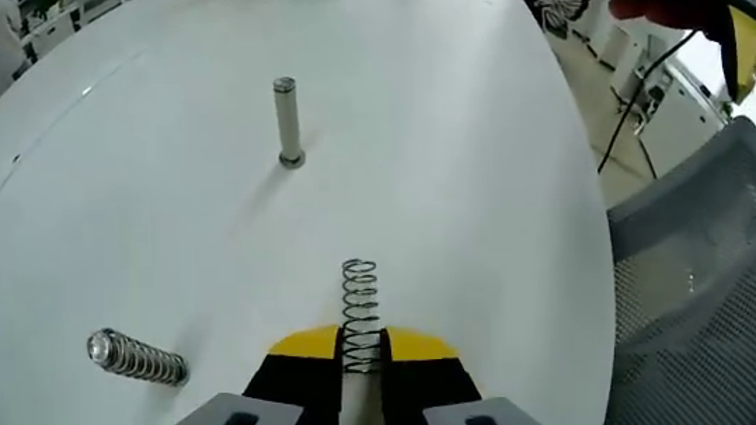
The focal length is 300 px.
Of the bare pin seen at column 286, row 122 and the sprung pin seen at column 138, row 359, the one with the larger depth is the bare pin.
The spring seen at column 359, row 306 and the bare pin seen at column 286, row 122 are 10 centimeters apart.
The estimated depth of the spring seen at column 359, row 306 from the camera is 13 centimeters.
